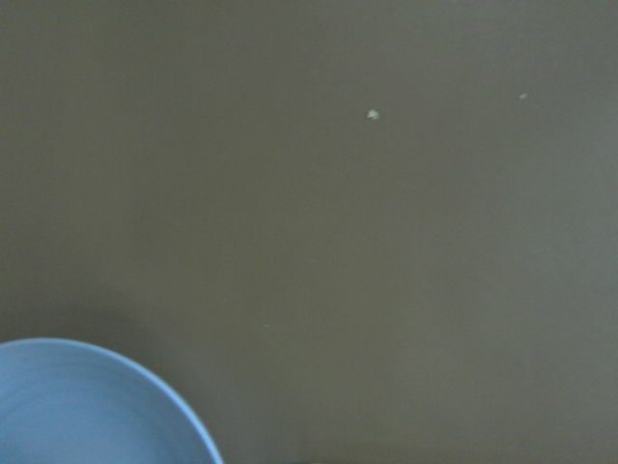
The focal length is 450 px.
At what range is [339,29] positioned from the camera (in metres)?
0.270

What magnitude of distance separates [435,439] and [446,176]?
0.505 ft

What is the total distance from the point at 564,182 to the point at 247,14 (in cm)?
21.4

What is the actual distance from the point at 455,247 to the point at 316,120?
0.368 feet

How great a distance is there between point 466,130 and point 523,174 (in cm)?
4.2

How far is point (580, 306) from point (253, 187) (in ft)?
0.669

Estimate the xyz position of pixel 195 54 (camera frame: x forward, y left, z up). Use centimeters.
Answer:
(27.4, 7.0, 10.8)

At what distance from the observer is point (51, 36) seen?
0.280 metres

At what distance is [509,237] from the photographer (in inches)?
10.28

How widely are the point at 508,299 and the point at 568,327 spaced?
38 millimetres

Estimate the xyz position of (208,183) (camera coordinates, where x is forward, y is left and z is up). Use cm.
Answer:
(27.1, 6.2, 2.9)

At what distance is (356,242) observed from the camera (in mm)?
266

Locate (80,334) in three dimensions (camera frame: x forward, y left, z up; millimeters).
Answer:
(274, 141, -64)

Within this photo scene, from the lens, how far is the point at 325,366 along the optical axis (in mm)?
265

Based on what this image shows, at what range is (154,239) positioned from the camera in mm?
272

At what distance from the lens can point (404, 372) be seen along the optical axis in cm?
26.3

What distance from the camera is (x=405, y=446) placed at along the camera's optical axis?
261mm

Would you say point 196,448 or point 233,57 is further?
point 233,57

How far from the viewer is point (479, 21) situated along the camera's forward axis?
0.265 metres
